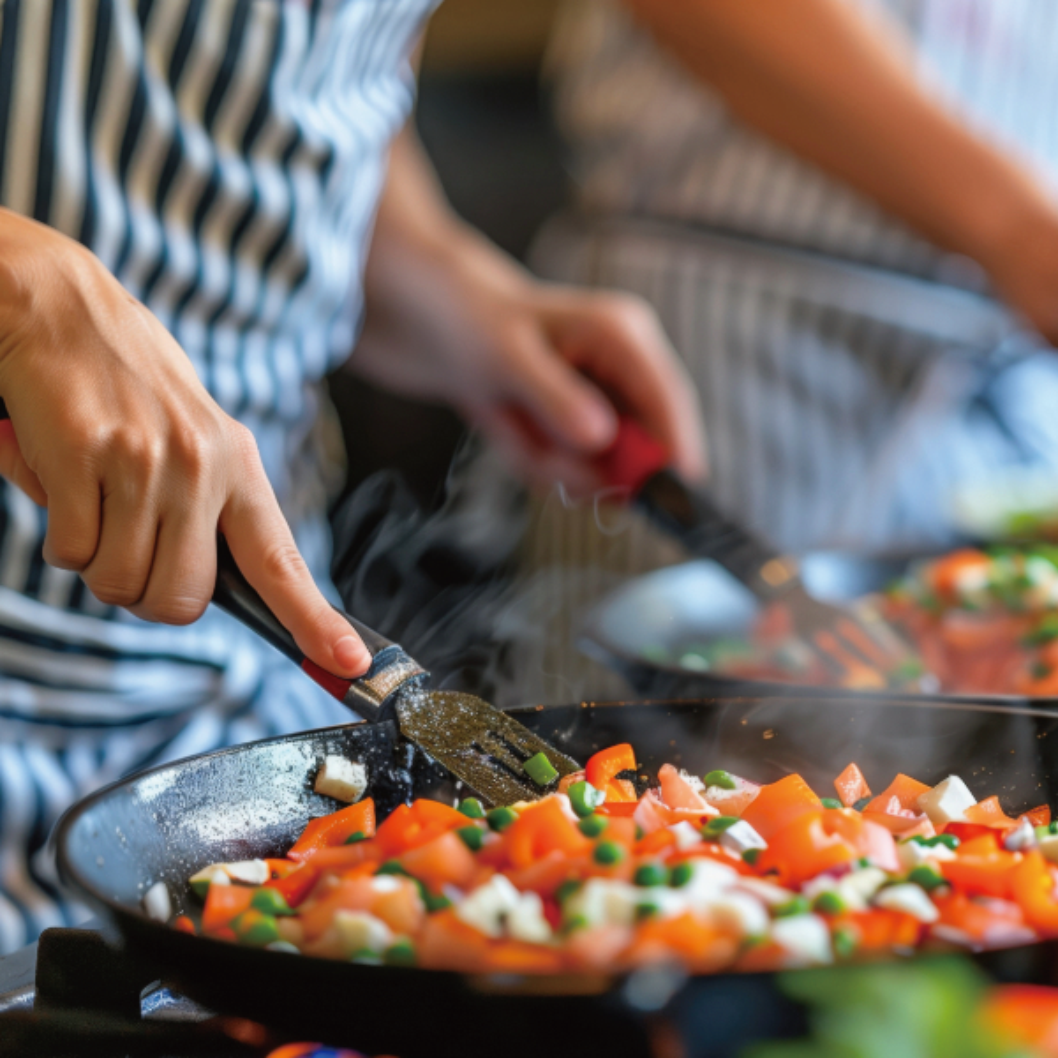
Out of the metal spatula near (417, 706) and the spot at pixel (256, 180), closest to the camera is the metal spatula near (417, 706).
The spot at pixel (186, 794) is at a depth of 0.558 m.
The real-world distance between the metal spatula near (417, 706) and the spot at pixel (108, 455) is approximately 0.102 m.
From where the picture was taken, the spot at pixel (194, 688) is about 0.807 m away.
